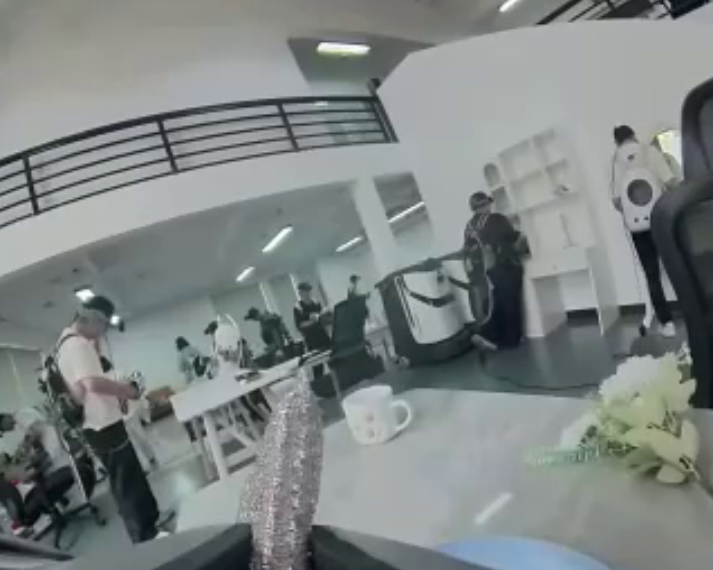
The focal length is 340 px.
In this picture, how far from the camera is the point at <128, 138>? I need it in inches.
~120.4 inches
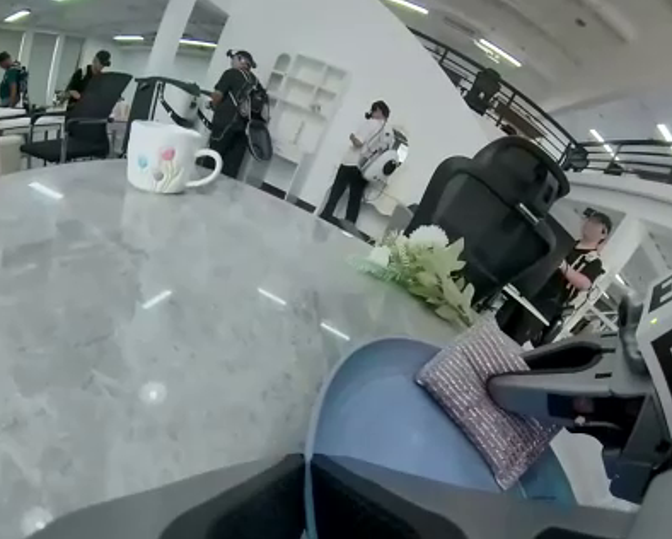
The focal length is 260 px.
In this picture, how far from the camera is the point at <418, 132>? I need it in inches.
~126.4 inches
